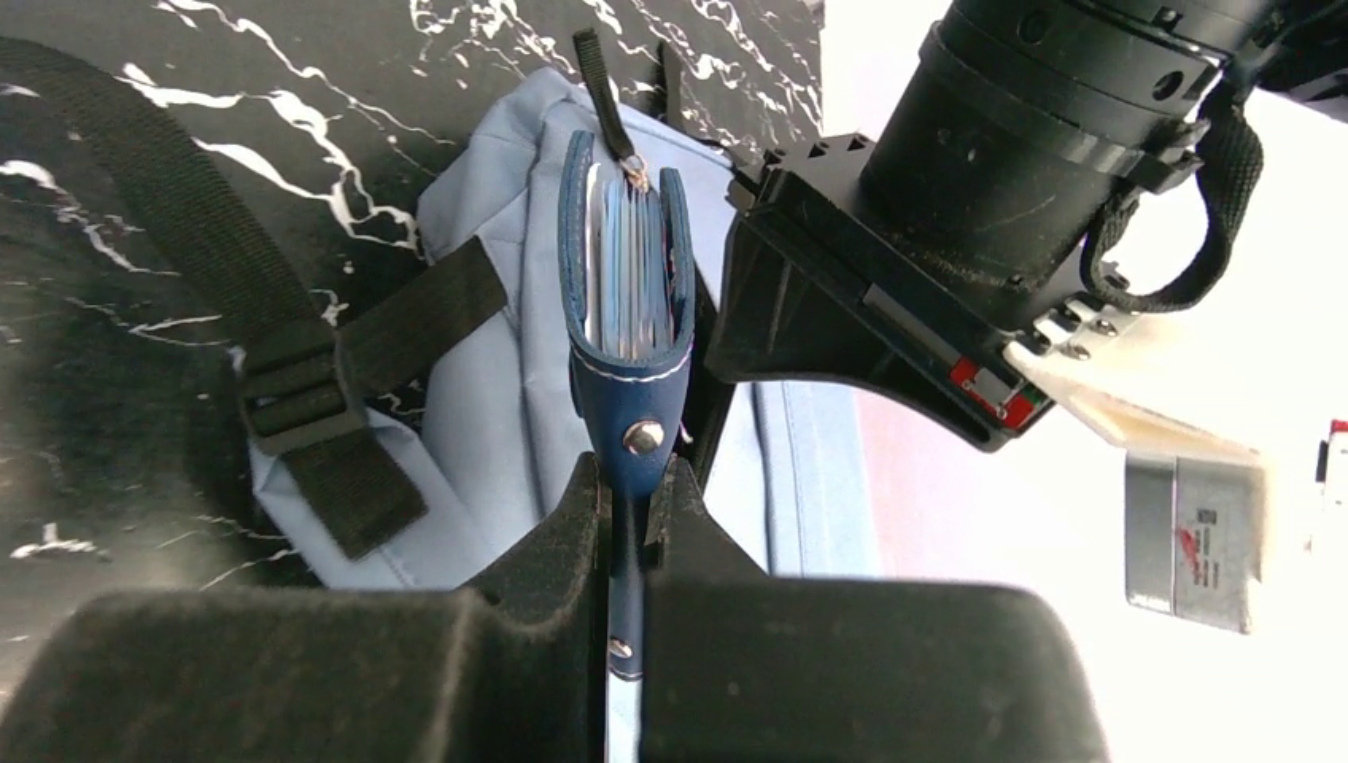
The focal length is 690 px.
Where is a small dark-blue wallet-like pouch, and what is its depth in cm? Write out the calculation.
Position in the image: (625, 239)
Opposite edges: (575, 407), (683, 400)
Size in the image = √((683 - 575)² + (407 - 400)²) = 108 px
Real size ≈ 1.7 cm
Depth = focal length × real size / size in the image = 690 × 1.7 / 108 = 10.9 cm
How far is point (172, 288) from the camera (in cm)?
21.2
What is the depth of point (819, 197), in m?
0.17
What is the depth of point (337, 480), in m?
0.21
